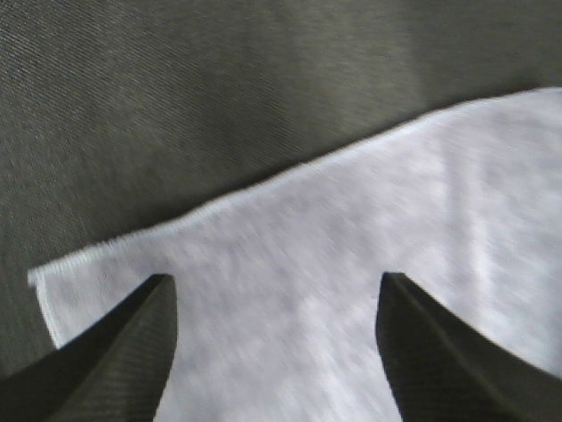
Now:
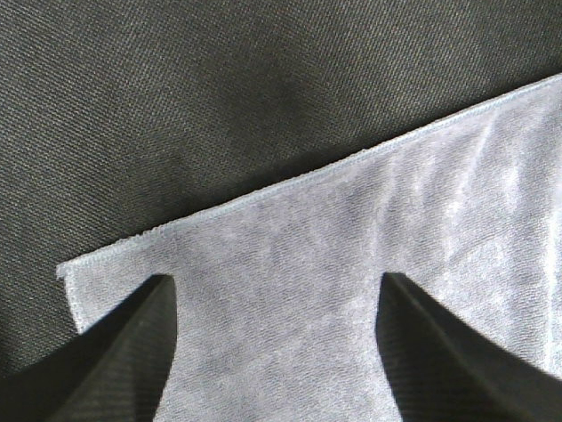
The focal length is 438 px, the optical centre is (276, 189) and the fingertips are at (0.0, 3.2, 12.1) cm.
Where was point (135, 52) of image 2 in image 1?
[113, 75]
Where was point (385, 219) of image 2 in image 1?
[334, 226]
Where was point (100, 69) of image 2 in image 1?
[80, 90]
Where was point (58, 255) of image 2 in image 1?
[35, 260]
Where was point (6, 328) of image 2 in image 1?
out of view
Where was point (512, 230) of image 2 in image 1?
[446, 236]
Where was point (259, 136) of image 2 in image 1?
[225, 152]
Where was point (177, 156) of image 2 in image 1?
[151, 169]
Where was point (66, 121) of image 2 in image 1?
[48, 136]
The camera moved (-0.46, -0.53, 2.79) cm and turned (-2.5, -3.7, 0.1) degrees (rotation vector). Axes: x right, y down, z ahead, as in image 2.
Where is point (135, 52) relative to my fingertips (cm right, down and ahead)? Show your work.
Same point in image 1: (113, 75)
Lens distortion: small
Without the rotation = (113, 75) rotated by (2.5, 3.7, -0.1) degrees = (143, 57)
Shift in x = 143 - 135 = 8 px, too small to triangulate
Depth by eye ≈ 21.3 cm
Right of the camera = (x - centre x) × depth / focal length = (135 - 276) × 21.3 / 438 = -6.9 cm
Down from the camera = (y - centre y) × depth / focal length = (52 - 189) × 21.3 / 438 = -6.7 cm
Offset = (right, down, depth) - fingertips = (-6.9, -6.7, 21.3) - (0.0, 3.2, 12.1) = (-6.9, -9.9, 9.2) cm
Would closing now pinch that exact spot? no
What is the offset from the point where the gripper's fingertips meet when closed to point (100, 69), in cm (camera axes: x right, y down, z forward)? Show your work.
Same point in image 1: (80, 90)
Lens distortion: small, but the parallax is too slight for a reliable depth
Depth by eye ≈ 21.0 cm
Right of the camera = (x - centre x) × depth / focal length = (100 - 276) × 21.0 / 438 = -8.4 cm
Down from the camera = (y - centre y) × depth / focal length = (69 - 189) × 21.0 / 438 = -5.8 cm
Offset = (right, down, depth) - fingertips = (-8.4, -5.8, 21.0) - (0.0, 3.2, 12.1) = (-8.4, -9.0, 8.9) cm
Would closing now pinch that exact spot? no
